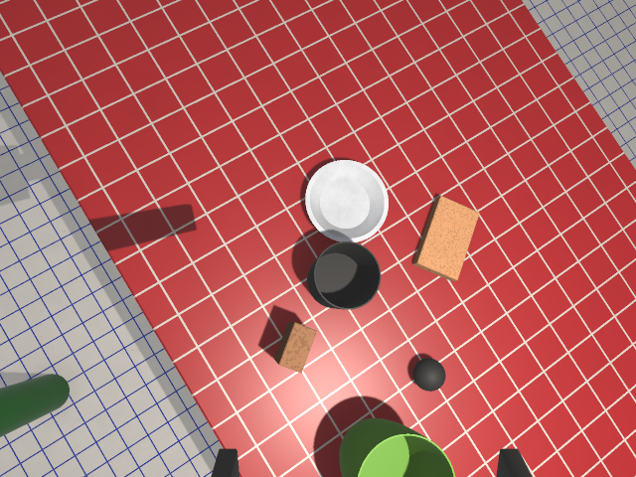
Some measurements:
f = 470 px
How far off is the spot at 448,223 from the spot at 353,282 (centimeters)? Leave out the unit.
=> 11.8
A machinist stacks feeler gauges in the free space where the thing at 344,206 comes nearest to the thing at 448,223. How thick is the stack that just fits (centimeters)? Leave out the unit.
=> 4.7
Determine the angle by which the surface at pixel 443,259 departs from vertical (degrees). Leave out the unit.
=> 90
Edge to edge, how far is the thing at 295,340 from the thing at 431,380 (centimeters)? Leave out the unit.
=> 10.9
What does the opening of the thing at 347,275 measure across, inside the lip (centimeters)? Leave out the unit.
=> 5.8
